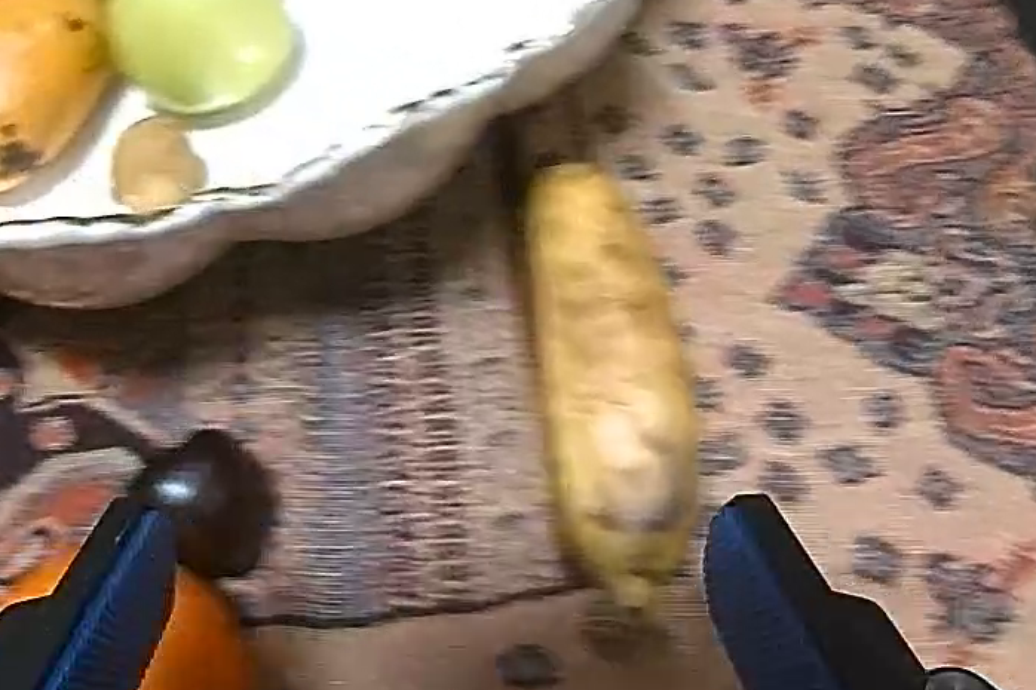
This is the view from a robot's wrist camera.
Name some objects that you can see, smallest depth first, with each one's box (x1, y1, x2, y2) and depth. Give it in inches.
- yellow banana: [525, 163, 698, 611]; 6.4 in
- dark purple fruit: [128, 429, 275, 579]; 6.4 in
- small beige fruit: [111, 116, 206, 217]; 8.1 in

